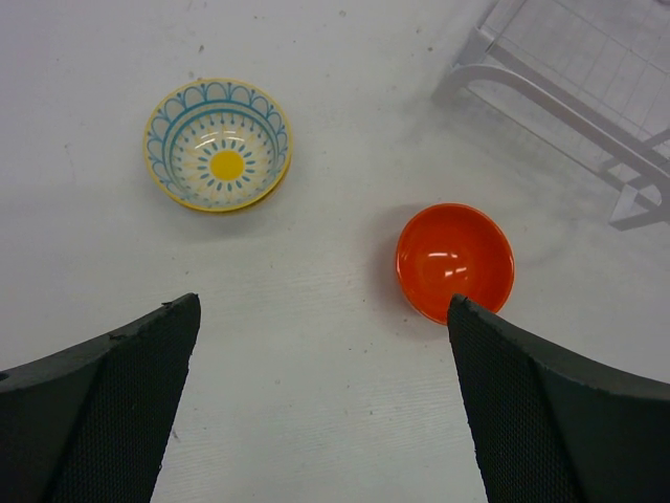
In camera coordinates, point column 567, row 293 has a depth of 44 cm.
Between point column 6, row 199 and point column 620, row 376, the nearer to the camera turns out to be point column 620, row 376.
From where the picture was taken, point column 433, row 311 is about 37 cm away.
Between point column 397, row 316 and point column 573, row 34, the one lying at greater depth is point column 573, row 34.
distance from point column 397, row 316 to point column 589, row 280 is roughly 23 cm
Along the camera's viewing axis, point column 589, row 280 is 45 cm out.
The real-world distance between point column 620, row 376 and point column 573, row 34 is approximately 58 cm.
